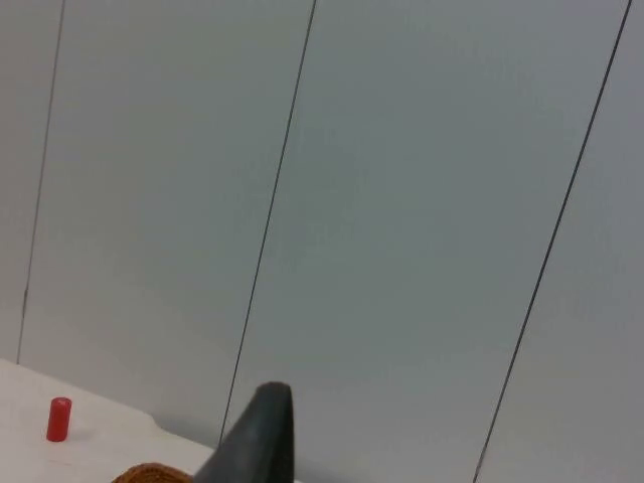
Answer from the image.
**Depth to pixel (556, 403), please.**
86.8 centimetres

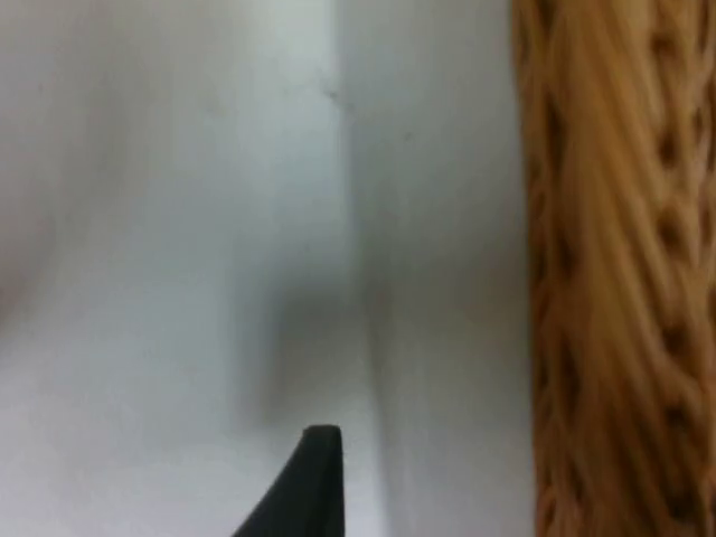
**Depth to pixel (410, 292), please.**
15.0 centimetres

